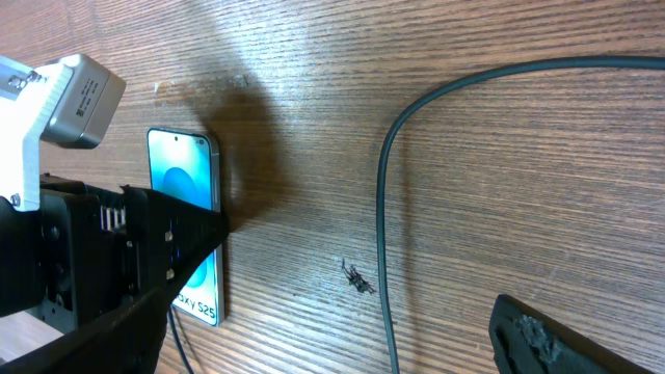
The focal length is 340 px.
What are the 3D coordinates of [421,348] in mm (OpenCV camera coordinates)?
(50, 88, 182)

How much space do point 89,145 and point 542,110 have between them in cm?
20.4

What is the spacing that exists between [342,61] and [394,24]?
3.1 centimetres

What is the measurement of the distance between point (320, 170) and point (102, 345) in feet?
0.442

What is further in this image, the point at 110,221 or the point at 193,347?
the point at 193,347

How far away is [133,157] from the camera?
0.893 feet

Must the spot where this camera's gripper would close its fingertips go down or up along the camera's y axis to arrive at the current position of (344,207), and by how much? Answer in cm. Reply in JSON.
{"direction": "up", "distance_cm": 2.3}

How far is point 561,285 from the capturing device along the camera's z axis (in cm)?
14.3

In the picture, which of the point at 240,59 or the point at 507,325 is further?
the point at 240,59

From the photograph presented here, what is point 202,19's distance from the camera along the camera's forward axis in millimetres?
210

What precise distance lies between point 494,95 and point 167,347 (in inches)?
13.02

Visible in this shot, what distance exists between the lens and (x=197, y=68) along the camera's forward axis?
0.219 metres

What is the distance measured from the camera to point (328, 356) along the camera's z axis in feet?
0.704

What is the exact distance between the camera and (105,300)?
6.12 inches

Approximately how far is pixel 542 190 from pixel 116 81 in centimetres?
20.2

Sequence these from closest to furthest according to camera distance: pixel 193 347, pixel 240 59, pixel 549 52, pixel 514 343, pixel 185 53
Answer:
pixel 514 343, pixel 549 52, pixel 240 59, pixel 185 53, pixel 193 347

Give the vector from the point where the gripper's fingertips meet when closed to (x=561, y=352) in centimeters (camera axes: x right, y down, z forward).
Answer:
(4.7, -0.1, -2.8)

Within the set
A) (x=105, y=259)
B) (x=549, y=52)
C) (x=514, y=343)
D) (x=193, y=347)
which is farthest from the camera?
(x=193, y=347)

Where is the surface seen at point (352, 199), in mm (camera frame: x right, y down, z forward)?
(13, 8, 184)

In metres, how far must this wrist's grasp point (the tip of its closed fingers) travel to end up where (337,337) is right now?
0.128

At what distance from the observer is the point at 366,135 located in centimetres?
17.3

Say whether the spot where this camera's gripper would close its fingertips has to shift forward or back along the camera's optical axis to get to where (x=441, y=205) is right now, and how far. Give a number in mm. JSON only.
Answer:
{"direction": "forward", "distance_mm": 67}

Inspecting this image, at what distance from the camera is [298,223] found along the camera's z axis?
20.5 cm

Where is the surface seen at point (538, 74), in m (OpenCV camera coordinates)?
(0.083, -0.044, 0.133)

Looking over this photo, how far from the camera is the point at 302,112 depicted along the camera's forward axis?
0.188 m

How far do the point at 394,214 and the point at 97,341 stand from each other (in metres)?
0.135
